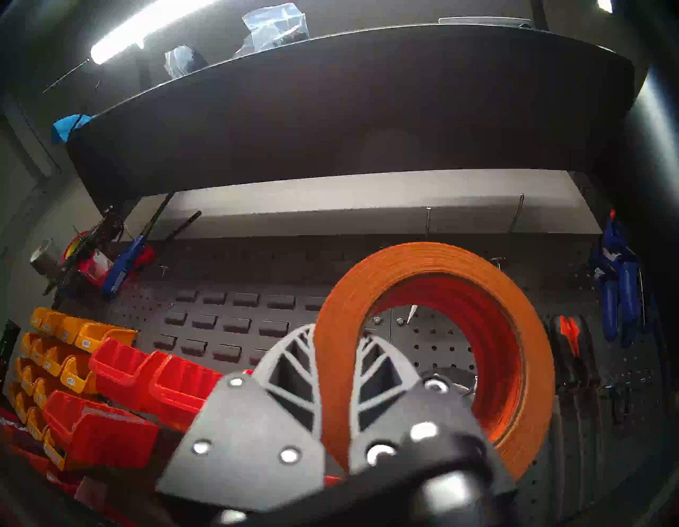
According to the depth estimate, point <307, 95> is 0.48 m from the camera.
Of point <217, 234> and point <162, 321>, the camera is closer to point <162, 321>.
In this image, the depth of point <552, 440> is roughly 0.24 m.
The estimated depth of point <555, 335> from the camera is 0.31 m.
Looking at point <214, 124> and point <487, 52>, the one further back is point <214, 124>.
